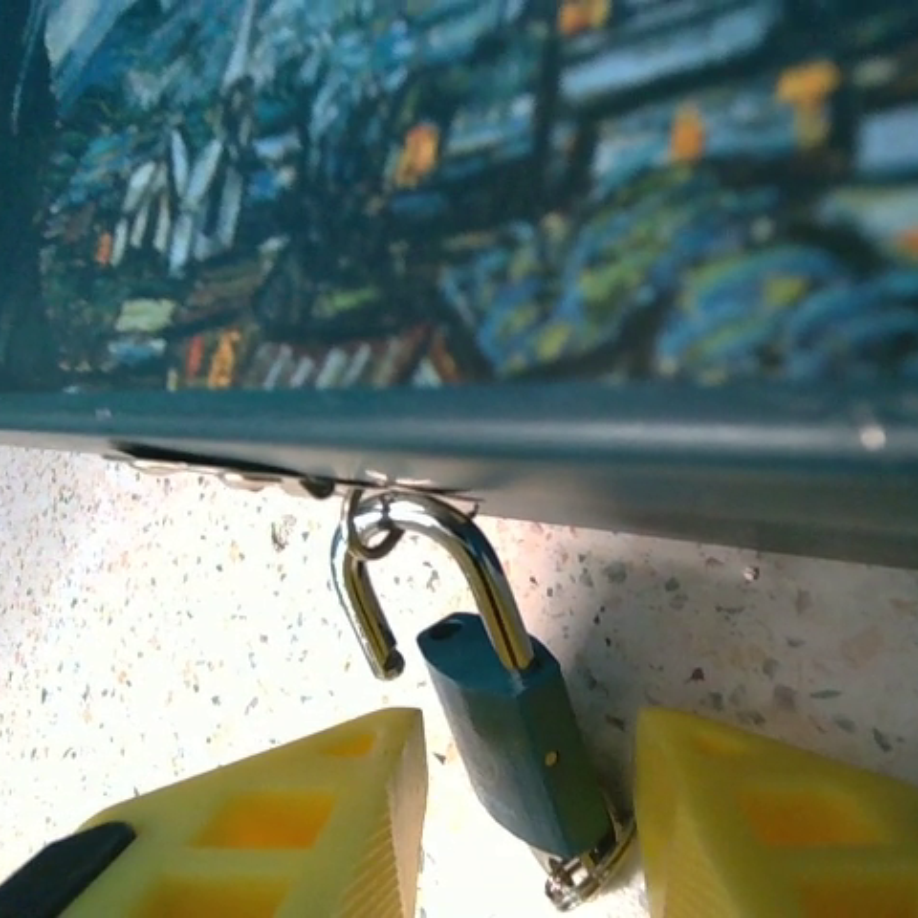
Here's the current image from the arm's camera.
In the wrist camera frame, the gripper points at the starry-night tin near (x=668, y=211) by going up.
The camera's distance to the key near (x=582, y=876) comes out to 10 centimeters.
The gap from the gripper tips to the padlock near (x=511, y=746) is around 1 centimeter.
